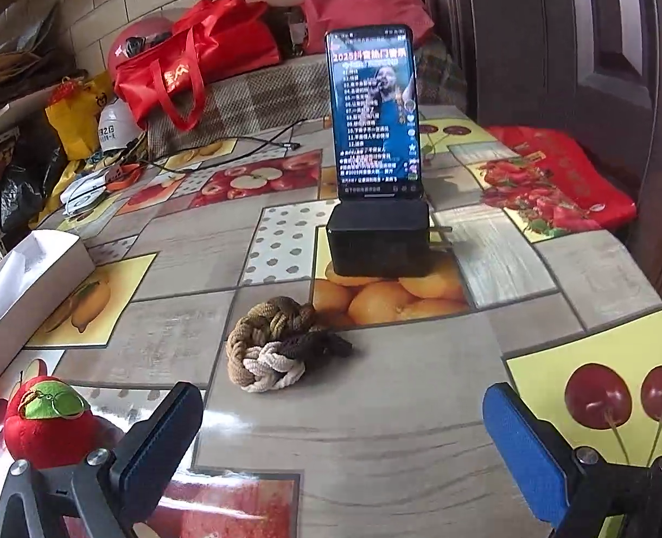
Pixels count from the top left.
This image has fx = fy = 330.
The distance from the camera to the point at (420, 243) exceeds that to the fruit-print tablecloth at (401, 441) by 7.2 centimetres.
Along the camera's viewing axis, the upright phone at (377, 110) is 25.8 centimetres out.
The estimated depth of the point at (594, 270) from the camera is 17.4 centimetres.
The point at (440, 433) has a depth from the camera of 13.0 centimetres.
